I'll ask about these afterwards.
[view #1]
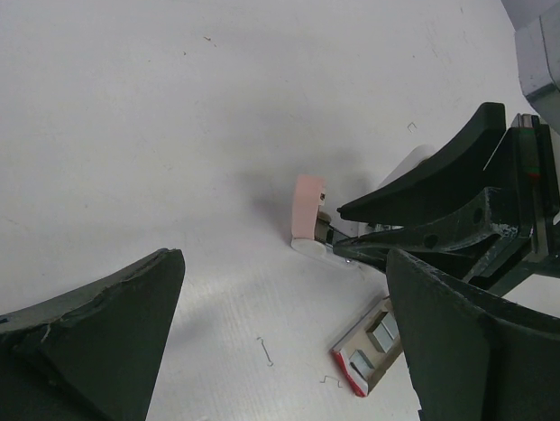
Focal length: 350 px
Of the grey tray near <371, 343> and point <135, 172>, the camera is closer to point <135, 172>.
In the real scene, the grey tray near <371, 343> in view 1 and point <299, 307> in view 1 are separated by 68 mm, point to point.
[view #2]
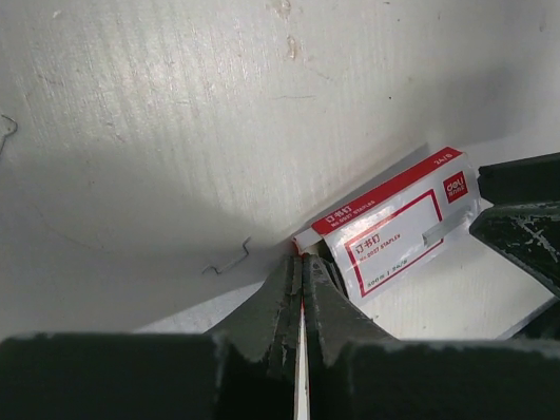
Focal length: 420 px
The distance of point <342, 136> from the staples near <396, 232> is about 41 mm.
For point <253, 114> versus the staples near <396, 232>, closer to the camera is point <253, 114>.
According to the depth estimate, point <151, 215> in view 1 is 222 mm from the camera.
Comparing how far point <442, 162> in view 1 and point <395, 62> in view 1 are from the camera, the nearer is point <442, 162> in view 1.
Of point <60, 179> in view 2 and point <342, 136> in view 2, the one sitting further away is point <342, 136> in view 2.
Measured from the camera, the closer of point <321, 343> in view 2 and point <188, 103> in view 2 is point <321, 343> in view 2.
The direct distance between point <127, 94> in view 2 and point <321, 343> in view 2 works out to 80 mm.
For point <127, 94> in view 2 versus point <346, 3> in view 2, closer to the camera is point <127, 94> in view 2.
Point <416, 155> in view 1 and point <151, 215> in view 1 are 196 mm apart.
